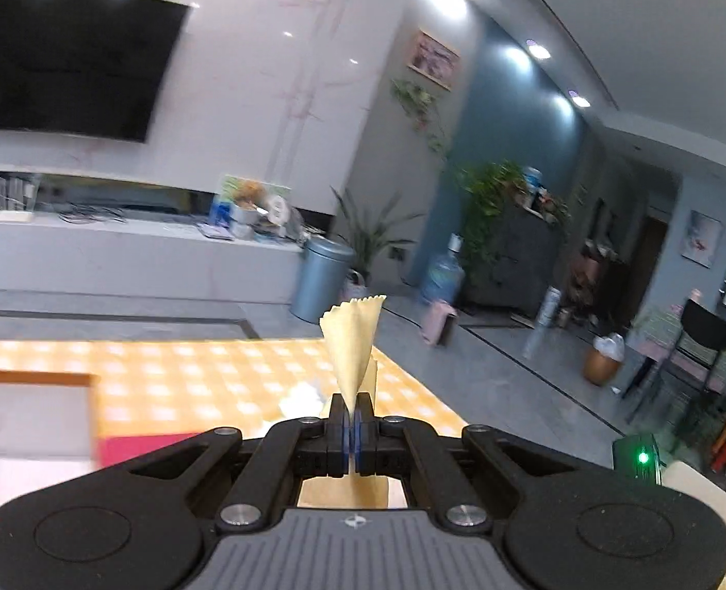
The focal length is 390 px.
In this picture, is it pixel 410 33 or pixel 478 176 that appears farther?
pixel 478 176

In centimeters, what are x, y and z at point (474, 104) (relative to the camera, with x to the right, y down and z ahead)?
(78.4, -134.3, 241.0)

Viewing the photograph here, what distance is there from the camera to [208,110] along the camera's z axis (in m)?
1.557

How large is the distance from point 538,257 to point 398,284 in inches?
53.93

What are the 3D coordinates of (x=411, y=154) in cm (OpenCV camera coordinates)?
(30.6, -88.7, 232.3)

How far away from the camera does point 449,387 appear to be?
1.655 meters

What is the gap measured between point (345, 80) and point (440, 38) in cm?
77.9

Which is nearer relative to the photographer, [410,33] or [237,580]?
[237,580]

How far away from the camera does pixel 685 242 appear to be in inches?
120.76

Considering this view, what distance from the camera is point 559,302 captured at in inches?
146.36

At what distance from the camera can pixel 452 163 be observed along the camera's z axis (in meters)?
2.530

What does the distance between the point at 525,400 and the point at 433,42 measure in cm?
216.8

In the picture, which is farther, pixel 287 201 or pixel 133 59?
pixel 287 201

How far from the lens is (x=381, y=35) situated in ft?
6.070

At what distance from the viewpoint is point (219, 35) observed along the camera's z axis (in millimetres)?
1409

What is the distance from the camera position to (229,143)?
5.548 feet

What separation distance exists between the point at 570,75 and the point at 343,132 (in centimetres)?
226.6
